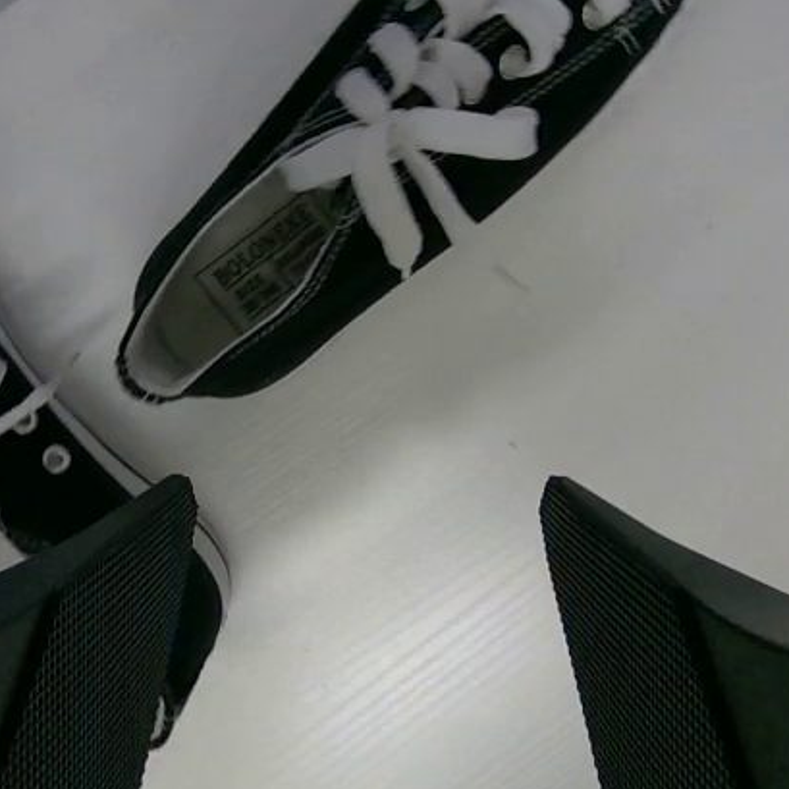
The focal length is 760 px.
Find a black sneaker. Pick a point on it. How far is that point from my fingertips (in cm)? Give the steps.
Where the fingertips would meet: at (366, 496), depth ≈ 14.9 cm
Black sneaker: at (479, 53), depth ≈ 20.4 cm
Ahead = object depth - fingertip depth = 20.4 - 14.9 = 5.5 cm
Right of the fingertips ≈ 2.9 cm
Down from the fingertips ≈ -11.3 cm
Total distance = √(ahead² + right² + down²) = √(5.5² + 2.9² + (-11.3)²) = 12.9 cm
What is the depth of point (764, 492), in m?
0.302
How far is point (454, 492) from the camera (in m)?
0.296
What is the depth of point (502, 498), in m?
0.297
